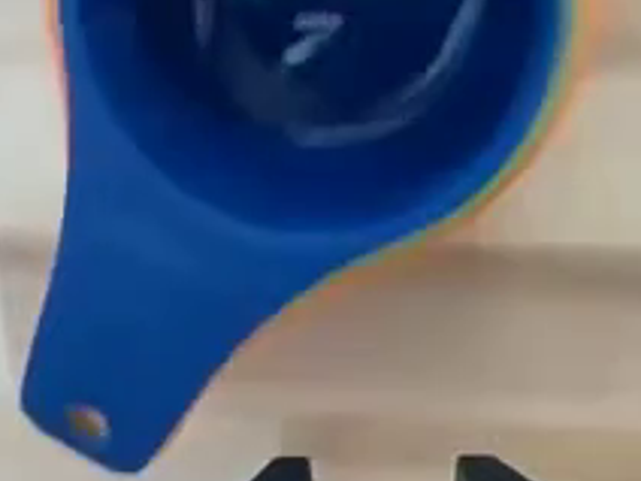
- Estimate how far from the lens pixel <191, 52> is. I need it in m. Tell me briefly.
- The camera sees pixel <191, 52> at a depth of 0.192 m.
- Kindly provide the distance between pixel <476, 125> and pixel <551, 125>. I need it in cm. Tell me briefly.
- The direct distance between pixel <476, 125> and pixel <551, 125> works out to 3.5 cm.
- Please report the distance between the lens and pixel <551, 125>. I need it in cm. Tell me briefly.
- The z-distance from the camera to pixel <551, 125> is 20.9 cm.
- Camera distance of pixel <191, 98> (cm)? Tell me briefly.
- Pixel <191, 98> lies at roughly 18.7 cm from the camera.
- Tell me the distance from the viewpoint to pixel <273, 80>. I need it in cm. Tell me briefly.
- Measured from the camera, pixel <273, 80> is 19.7 cm away.
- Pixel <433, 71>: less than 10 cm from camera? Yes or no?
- no
